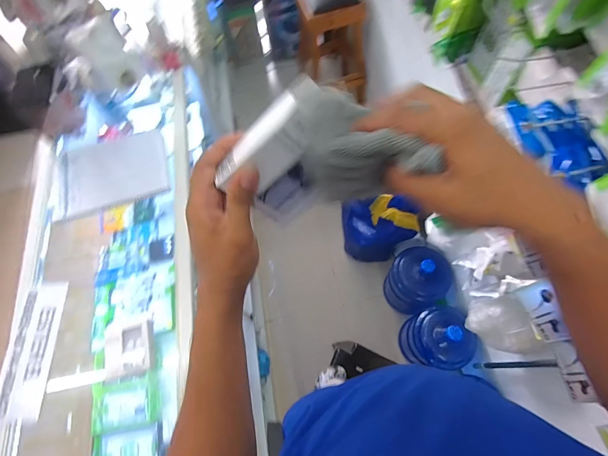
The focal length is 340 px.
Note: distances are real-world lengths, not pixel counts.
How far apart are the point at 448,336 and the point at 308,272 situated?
81.7cm

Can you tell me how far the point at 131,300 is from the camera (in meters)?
0.984

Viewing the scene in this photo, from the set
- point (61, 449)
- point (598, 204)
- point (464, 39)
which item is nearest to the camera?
point (598, 204)

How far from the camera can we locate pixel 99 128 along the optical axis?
123.4 centimetres

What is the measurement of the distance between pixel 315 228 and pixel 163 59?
3.603 feet

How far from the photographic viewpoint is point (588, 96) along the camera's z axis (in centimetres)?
45.1

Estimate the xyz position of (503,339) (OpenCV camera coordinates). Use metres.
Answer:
(0.589, 0.330, 0.993)

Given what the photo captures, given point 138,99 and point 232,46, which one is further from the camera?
point 232,46

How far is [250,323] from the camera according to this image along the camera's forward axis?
4.420 feet

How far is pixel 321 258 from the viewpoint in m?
1.870

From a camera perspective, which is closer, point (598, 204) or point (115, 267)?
point (598, 204)

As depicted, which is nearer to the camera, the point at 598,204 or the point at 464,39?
the point at 598,204

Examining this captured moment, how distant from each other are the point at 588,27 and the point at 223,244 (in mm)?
645

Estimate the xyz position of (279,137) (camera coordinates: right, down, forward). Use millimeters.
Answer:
(-21, -76, 283)

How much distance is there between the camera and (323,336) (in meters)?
1.815

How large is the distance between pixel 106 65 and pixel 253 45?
174.5 centimetres

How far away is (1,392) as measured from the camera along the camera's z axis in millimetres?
694

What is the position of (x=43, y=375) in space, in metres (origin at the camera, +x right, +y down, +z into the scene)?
(-0.557, 0.314, 0.719)

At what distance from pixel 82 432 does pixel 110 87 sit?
37.23 inches

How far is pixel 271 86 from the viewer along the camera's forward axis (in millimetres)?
2592

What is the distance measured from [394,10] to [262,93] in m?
1.271

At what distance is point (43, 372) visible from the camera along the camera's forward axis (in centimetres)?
71.8

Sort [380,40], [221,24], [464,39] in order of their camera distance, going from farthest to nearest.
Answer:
[221,24]
[380,40]
[464,39]
